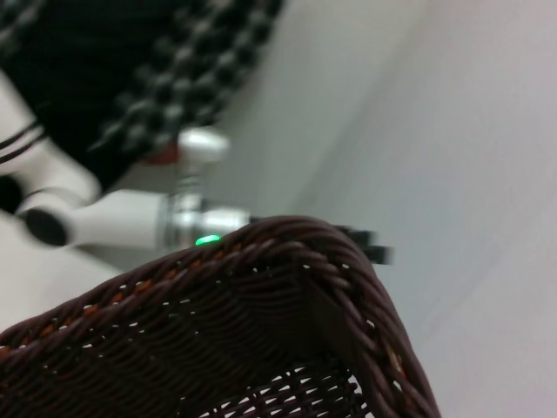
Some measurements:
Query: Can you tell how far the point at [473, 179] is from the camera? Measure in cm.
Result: 75.5cm.
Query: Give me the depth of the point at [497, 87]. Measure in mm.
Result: Approximately 735mm.
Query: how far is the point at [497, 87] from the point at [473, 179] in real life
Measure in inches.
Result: About 5.1in.
